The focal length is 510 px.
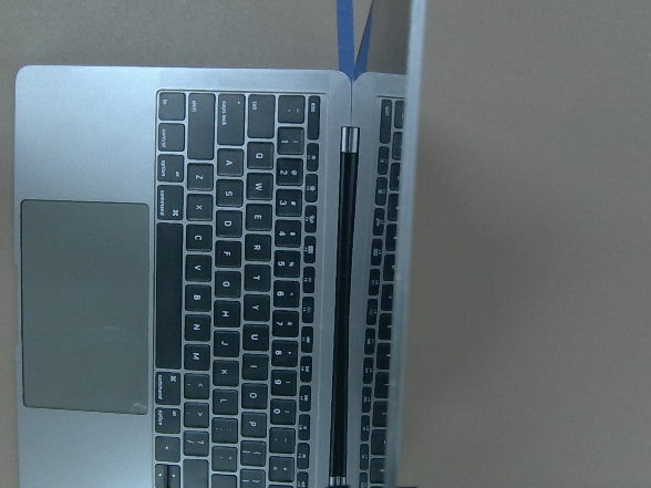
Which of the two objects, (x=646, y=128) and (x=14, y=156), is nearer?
(x=646, y=128)

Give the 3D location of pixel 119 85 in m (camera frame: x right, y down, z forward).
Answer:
(-0.128, -0.099, 0.321)

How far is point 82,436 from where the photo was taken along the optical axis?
0.34 metres

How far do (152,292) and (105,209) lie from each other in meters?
0.06

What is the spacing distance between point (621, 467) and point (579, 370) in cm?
7.0

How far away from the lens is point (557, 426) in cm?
32.6

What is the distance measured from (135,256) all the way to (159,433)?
0.381ft

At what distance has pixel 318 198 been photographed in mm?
319

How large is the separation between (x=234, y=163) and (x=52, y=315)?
0.508ft

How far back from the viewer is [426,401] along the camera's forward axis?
331 millimetres

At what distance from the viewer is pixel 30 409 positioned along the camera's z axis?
34.2cm

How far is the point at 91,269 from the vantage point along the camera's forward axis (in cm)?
33.1

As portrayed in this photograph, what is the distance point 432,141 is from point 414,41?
19.3 cm

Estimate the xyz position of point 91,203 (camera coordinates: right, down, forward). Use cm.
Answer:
(-14.8, -2.6, 32.7)

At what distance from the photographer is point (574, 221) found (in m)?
0.31

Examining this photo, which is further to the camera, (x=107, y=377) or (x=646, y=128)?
(x=107, y=377)

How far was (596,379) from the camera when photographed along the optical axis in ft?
1.05

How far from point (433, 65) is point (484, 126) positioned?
48 millimetres

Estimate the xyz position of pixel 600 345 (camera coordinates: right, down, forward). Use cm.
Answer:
(17.3, 6.4, 31.9)

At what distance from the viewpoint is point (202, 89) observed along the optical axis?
318 millimetres
